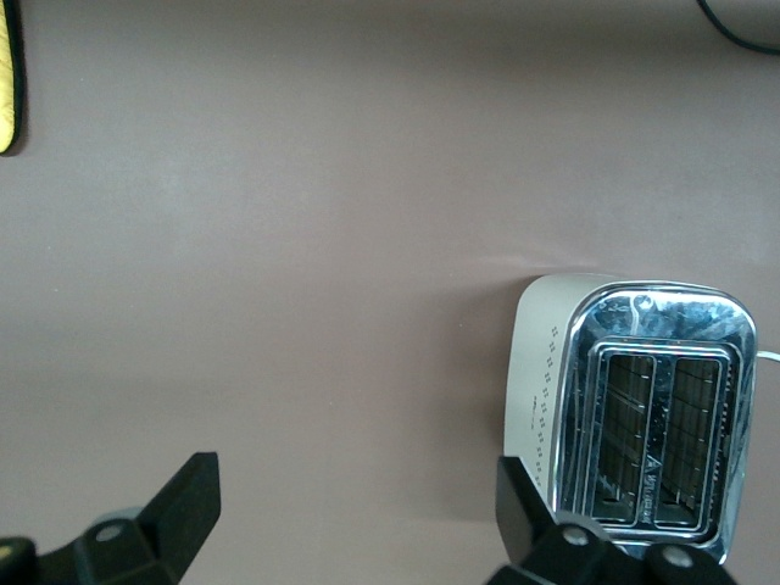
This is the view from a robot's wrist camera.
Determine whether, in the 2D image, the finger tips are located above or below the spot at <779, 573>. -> above
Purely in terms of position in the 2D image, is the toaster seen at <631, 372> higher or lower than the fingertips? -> higher
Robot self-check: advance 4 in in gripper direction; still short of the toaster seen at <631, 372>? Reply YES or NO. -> YES
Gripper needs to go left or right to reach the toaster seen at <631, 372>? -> right
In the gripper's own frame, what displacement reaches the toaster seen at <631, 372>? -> right by 8.2 in, down by 1.1 in, forward by 8.4 in
